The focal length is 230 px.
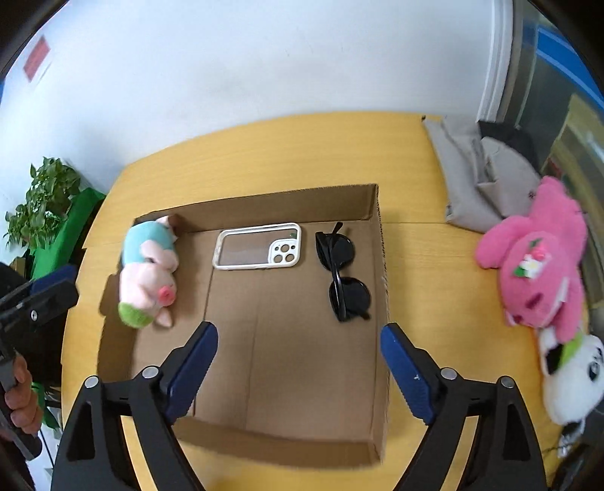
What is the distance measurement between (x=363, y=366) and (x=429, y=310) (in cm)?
12.6

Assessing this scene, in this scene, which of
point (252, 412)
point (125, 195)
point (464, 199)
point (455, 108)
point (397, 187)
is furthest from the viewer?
point (125, 195)

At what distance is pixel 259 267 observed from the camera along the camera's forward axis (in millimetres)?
358

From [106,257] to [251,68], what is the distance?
648 millimetres

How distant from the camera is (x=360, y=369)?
0.273 m

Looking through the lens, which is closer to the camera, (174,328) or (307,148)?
(174,328)

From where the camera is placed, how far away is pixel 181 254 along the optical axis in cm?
41.0

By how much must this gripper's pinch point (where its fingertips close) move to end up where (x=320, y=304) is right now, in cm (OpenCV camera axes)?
(2.8, 2.7, 19.3)

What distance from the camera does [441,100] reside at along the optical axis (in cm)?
45.4

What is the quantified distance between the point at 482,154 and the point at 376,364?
0.464 metres

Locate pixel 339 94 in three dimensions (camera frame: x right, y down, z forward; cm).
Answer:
(10.8, -45.1, 50.9)

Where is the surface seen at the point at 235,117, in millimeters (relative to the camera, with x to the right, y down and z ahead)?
(-194, -431, 586)

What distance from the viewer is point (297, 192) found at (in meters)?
0.320

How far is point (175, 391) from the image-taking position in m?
0.063

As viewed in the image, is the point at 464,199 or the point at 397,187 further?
the point at 397,187

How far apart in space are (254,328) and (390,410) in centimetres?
22.8

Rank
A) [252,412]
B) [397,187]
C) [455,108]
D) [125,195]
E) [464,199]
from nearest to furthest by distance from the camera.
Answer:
[252,412] < [464,199] < [397,187] < [455,108] < [125,195]

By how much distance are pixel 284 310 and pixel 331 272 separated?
86mm

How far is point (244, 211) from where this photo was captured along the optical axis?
370 millimetres

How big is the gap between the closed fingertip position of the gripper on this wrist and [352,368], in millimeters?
193

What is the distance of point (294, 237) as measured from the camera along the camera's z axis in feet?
1.211

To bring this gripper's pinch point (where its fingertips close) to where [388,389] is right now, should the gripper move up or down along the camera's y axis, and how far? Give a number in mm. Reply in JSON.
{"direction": "down", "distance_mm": 92}

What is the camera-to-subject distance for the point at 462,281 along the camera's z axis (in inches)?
11.73

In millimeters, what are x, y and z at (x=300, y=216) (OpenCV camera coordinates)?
(1, -70, 372)

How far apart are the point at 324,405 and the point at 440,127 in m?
0.639

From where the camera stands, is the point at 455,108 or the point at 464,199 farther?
the point at 455,108

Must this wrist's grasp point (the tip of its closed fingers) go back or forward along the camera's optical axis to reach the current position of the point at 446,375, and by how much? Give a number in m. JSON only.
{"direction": "back", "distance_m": 0.064}
